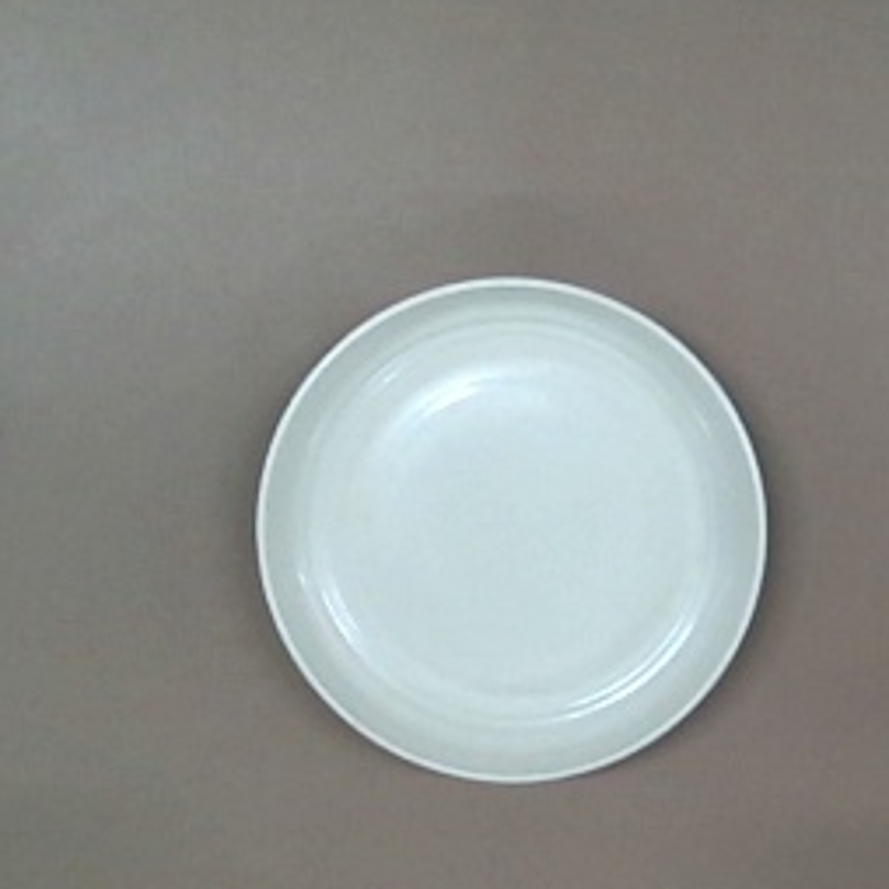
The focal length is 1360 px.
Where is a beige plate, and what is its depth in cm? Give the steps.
Pixel: (512, 530)
Endpoints: (331, 350), (692, 712)
Size in pixels = sqrt((692 - 331)^2 + (712 - 350)^2) = 511 px
True size: about 20.1 cm
Depth = focal length * true size / size in pixels = 1360 * 20.1 / 511 = 53.5 cm
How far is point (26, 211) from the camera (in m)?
0.540
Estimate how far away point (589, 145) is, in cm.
53.4
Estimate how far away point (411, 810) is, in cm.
56.7
